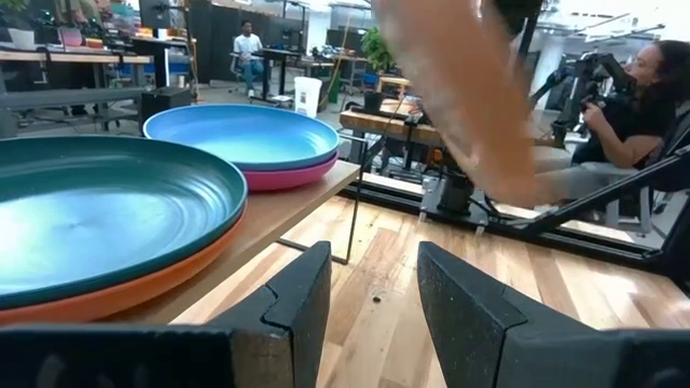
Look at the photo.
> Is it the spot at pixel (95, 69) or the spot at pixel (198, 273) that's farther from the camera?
The spot at pixel (95, 69) sits farther back.
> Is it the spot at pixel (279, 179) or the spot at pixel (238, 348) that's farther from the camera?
The spot at pixel (279, 179) sits farther back.
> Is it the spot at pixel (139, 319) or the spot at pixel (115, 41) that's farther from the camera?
The spot at pixel (115, 41) sits farther back.
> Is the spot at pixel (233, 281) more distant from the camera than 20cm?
yes
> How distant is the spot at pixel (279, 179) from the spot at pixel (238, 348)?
It comes to 28.3cm.
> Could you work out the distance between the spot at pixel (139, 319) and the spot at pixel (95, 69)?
Looks like 382.6cm.
